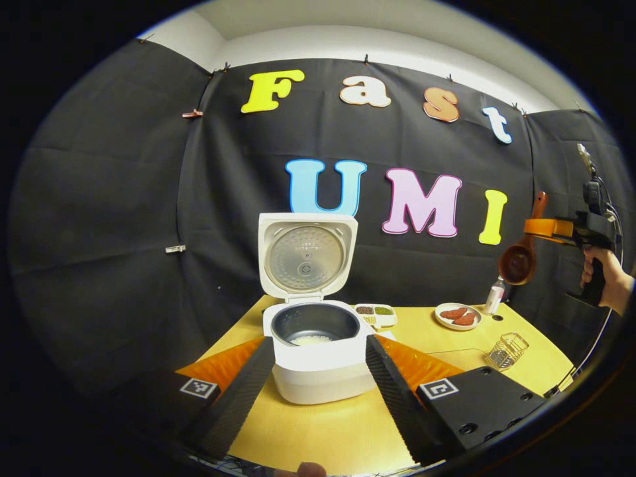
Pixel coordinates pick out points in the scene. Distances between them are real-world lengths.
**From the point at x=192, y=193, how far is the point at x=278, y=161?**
Approx. 438 millimeters.

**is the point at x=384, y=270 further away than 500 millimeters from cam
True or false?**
True.

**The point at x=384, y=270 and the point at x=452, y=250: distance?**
Approx. 337 millimeters.

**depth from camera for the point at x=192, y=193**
Approx. 844 millimeters.

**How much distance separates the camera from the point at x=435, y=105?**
Approx. 695 millimeters.

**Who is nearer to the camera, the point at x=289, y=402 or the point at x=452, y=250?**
The point at x=289, y=402.

